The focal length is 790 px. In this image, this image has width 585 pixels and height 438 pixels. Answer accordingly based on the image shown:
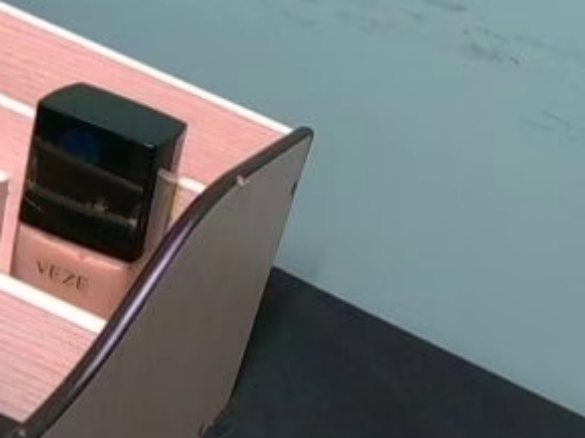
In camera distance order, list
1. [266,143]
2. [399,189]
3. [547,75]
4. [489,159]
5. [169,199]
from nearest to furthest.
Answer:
1. [169,199]
2. [266,143]
3. [547,75]
4. [489,159]
5. [399,189]

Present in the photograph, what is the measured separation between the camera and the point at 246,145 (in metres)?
0.31

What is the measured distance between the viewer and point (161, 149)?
0.24m

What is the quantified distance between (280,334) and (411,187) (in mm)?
112

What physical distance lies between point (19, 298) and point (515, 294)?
297 millimetres

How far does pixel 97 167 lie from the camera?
0.785 feet

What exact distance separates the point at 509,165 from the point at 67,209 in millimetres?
255

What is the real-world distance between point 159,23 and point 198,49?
0.03 m

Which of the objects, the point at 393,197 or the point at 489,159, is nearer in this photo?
the point at 489,159

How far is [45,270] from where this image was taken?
0.839ft

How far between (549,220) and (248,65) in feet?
0.64

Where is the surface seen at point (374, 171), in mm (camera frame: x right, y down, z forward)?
(48, -27, 458)

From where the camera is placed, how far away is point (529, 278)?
43.7 cm

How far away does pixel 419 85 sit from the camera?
43.1cm

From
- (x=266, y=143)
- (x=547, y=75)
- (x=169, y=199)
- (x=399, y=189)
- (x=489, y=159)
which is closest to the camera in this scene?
(x=169, y=199)

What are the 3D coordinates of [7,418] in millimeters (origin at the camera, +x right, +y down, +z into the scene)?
(-81, 58, 239)

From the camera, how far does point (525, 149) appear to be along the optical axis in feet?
1.36

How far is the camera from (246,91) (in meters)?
0.48

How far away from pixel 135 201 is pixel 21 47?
0.13 m

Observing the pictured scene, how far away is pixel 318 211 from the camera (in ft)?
1.58

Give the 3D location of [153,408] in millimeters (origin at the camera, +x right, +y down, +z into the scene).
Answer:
(-44, 62, 264)

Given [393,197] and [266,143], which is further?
[393,197]

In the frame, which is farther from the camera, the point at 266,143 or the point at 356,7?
the point at 356,7
